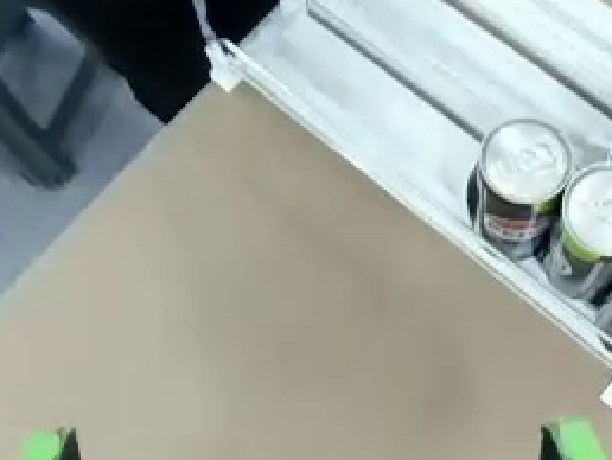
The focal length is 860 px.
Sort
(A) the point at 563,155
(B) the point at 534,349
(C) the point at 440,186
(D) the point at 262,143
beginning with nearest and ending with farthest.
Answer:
(A) the point at 563,155 → (B) the point at 534,349 → (C) the point at 440,186 → (D) the point at 262,143

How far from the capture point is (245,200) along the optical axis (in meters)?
0.605

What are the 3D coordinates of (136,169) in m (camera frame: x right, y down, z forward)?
(-0.126, -0.044, 0.626)

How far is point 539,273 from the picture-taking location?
546 millimetres

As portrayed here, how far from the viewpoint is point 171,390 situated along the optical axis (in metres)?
0.574

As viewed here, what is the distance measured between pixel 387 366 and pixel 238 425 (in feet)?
0.350

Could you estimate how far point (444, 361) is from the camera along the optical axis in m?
0.550

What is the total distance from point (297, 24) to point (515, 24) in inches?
6.46

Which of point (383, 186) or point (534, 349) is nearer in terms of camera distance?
point (534, 349)

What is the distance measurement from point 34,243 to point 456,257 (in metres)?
1.231

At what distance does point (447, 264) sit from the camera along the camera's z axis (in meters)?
0.569

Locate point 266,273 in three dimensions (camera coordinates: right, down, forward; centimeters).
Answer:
(-2.7, 3.0, 58.7)

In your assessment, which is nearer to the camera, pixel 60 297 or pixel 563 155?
pixel 563 155

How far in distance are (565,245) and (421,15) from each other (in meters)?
0.244

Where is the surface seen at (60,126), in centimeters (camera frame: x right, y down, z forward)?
(-49.0, -20.2, 164.4)

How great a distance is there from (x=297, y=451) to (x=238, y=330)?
0.092 meters

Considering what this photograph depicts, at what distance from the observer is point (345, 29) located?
62.7 centimetres

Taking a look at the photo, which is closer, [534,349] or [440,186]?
[534,349]

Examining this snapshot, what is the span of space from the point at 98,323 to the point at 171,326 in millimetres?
56

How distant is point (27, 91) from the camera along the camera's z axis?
5.583 ft

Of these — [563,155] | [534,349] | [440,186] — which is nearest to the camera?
[563,155]

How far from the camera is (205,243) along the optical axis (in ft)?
1.972

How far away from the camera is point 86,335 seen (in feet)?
1.952
